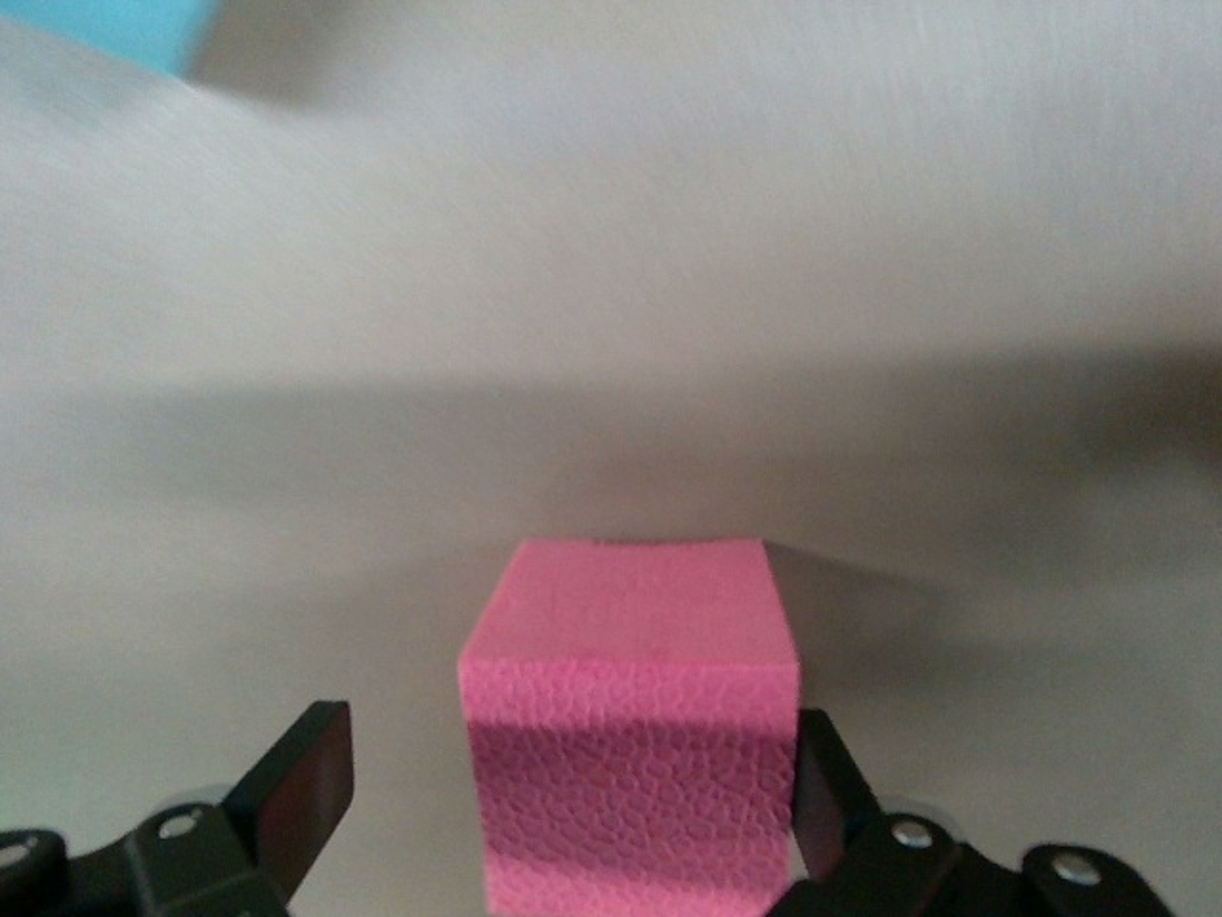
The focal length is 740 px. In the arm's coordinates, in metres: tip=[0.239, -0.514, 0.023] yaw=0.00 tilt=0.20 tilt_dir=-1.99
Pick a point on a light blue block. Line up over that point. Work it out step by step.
Light blue block: pixel (155, 33)
Spot straight below the gripper: (570, 746)
Gap right in the image ≈ -0.084 m
Gap up in the image ≈ 0.152 m
Image right, in the arm's axes = (cos(yaw), sin(yaw)) = (cos(0.00), sin(0.00)) = (1.000, 0.000)
Image up, in the arm's axes = (-sin(yaw), cos(yaw)) = (0.000, 1.000)
Move = gap right * image right + gap up * image up = -0.084 * (1.000, 0.000) + 0.152 * (0.000, 1.000) = (-0.084, 0.152) m
Target = tip + move = (0.239, -0.514) + (-0.084, 0.152) = (0.155, -0.362) m
Length of the move = sqrt((-0.084)^2 + 0.152^2) = 0.174 m
Lined up before the move (within 0.02 m)? 0.174 >= 0.02, so no
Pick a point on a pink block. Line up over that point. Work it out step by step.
Pink block: pixel (631, 669)
Spot straight below the gripper: (570, 746)
Gap right in the image ≈ 0.016 m
Gap up in the image ≈ 0.034 m
Image right, in the arm's axes = (cos(yaw), sin(yaw)) = (cos(0.00), sin(0.00)) = (1.000, 0.000)
Image up, in the arm's axes = (-sin(yaw), cos(yaw)) = (0.000, 1.000)
Move = gap right * image right + gap up * image up = 0.016 * (1.000, 0.000) + 0.034 * (0.000, 1.000) = (0.016, 0.034) m
Target = tip + move = (0.239, -0.514) + (0.016, 0.034) = (0.255, -0.480) m
Length of the move = sqrt(0.016^2 + 0.034^2) = 0.038 m
Lined up before the move (within 0.02 m)? 0.038 >= 0.02, so no
